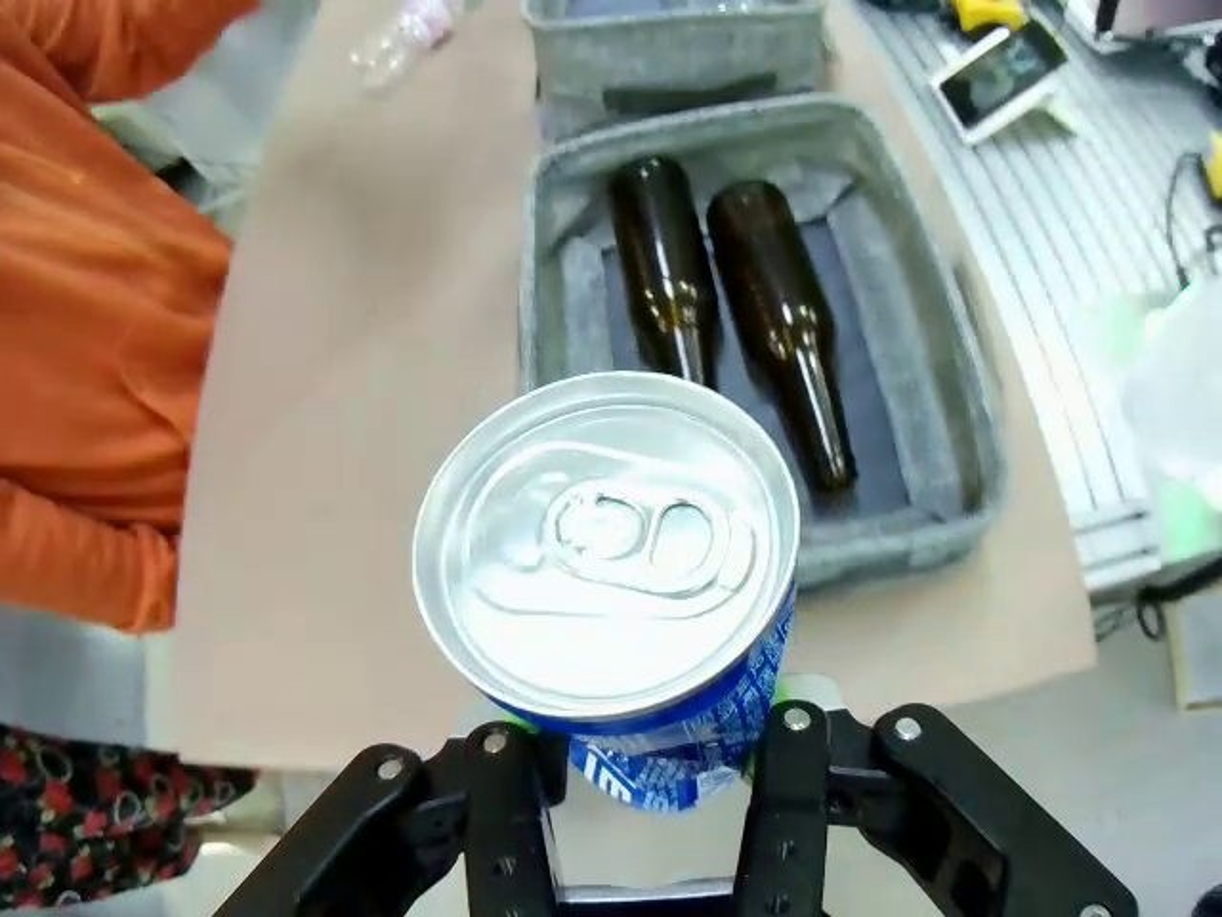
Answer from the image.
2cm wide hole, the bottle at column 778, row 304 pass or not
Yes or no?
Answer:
No
